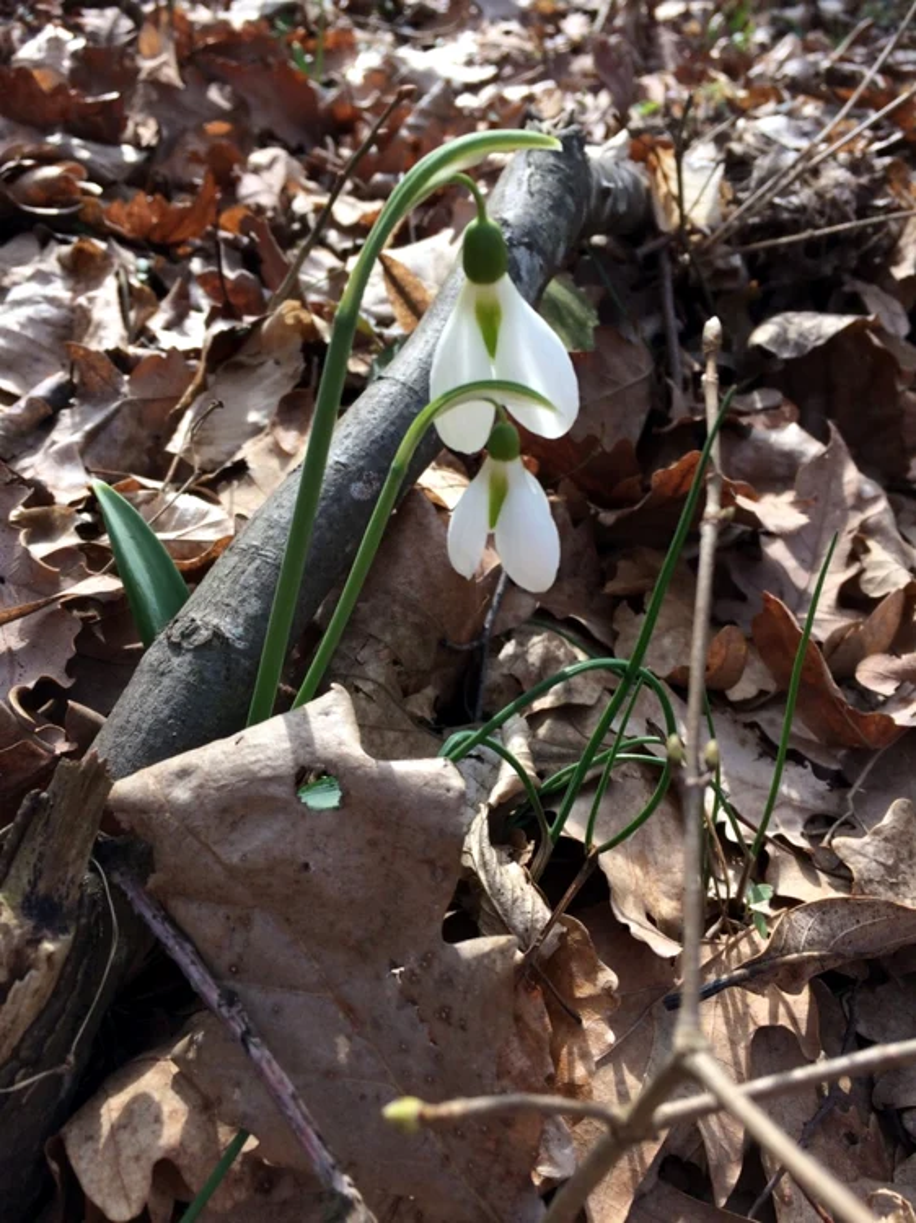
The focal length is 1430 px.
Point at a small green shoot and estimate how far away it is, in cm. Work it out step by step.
Pixel: (789, 716)
Edge pixels: (740, 899), (835, 534)
Size in the image = √((835 − 740)² + (899 − 534)²) = 377 px
Real size ≈ 7.5 cm
Distance from the camera = focal length × real size / size in the image = 1430 × 7.5 / 377 = 28.4 cm
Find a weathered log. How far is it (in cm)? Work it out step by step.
Pixel: (356, 475)
Edge pixels: (116, 773), (595, 162)
Size in the image = √((595 − 116)² + (773 − 162)²) = 776 px
Real size ≈ 17.4 cm
Distance from the camera = focal length × real size / size in the image = 1430 × 17.4 / 776 = 32.1 cm
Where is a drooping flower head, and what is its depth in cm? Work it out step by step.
Pixel: (499, 349)
Edge pixels: (475, 220), (525, 428)
Size in the image = √((525 − 475)² + (428 − 220)²) = 214 px
Real size ≈ 3.8 cm
Distance from the camera = focal length × real size / size in the image = 1430 × 3.8 / 214 = 25.4 cm
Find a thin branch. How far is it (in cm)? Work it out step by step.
Pixel: (695, 710)
Edge pixels: (680, 1047), (714, 318)
Size in the image = √((714 − 680)² + (1047 − 318)²) = 730 px
Real size ≈ 10.6 cm
Distance from the camera = focal length × real size / size in the image = 1430 × 10.6 / 730 = 20.8 cm
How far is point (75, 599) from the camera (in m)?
0.34
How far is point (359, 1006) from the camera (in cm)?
25.4
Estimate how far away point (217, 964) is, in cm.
25.6
